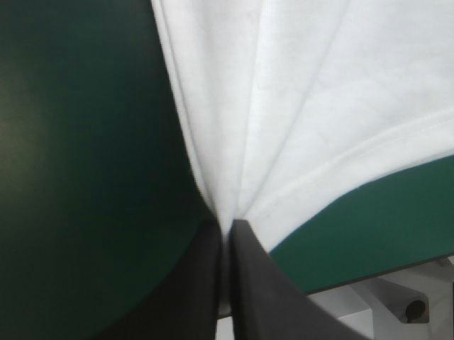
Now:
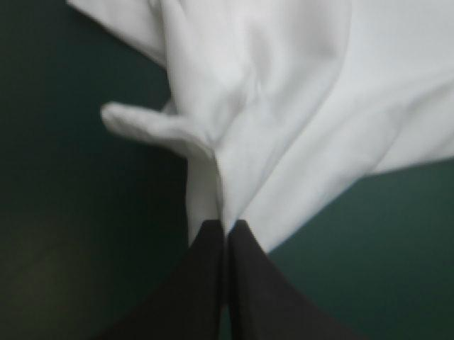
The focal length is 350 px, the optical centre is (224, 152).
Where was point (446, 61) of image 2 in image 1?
out of view
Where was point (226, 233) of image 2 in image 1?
on the gripper
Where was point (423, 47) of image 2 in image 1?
out of view
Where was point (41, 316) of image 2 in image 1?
out of view
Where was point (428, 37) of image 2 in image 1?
out of view
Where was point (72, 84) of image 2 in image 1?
out of view
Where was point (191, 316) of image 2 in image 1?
on the gripper
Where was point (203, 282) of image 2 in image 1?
on the gripper
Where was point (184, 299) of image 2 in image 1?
on the gripper
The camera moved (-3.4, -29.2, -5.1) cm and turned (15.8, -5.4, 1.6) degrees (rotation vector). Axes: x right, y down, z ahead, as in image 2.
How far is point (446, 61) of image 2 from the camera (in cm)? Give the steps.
In image 1: out of view, so can't triangulate
Depth ≈ 21.4 cm
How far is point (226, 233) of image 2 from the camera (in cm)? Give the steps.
In image 1: it moves with the camera, so can't triangulate
Depth ≈ 10.4 cm
